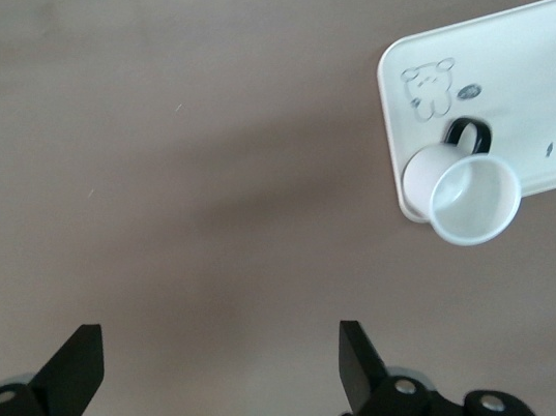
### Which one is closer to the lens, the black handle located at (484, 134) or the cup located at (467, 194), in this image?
black handle

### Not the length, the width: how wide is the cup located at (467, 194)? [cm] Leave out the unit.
11.3

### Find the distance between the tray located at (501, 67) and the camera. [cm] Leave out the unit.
45.2

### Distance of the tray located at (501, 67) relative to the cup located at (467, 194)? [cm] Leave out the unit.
15.0

